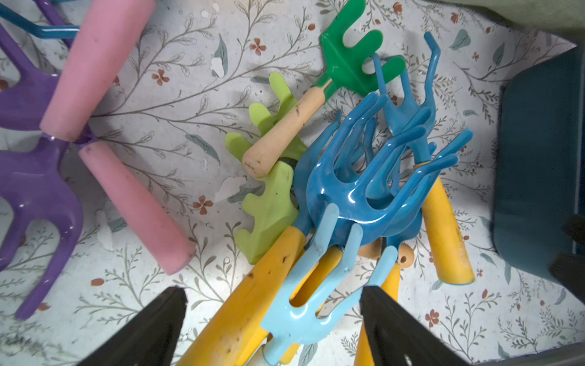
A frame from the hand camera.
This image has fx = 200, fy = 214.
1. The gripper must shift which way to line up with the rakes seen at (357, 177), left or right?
Right
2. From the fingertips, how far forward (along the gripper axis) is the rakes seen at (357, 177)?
7.7cm
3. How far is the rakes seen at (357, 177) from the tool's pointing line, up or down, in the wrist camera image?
Up 2.1cm
